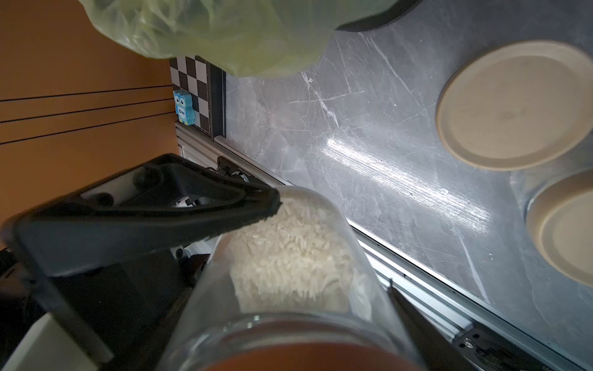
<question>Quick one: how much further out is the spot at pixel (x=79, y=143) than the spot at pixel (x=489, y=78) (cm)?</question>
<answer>Depth-wise, the spot at pixel (x=79, y=143) exceeds the spot at pixel (x=489, y=78) by 35.1 cm.</answer>
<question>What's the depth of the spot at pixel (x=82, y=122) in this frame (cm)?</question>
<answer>From the viewpoint of this photo, the spot at pixel (x=82, y=122) is 48.5 cm away.</answer>
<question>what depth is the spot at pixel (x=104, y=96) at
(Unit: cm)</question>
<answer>The spot at pixel (x=104, y=96) sits 49.8 cm from the camera.</answer>
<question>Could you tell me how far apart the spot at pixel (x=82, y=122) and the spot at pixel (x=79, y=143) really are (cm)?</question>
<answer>Going straight from the spot at pixel (x=82, y=122) to the spot at pixel (x=79, y=143) covers 4.9 cm.</answer>
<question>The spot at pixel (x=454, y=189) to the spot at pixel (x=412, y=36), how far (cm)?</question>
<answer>The segment joining the spot at pixel (x=454, y=189) and the spot at pixel (x=412, y=36) has a length of 19.0 cm.</answer>
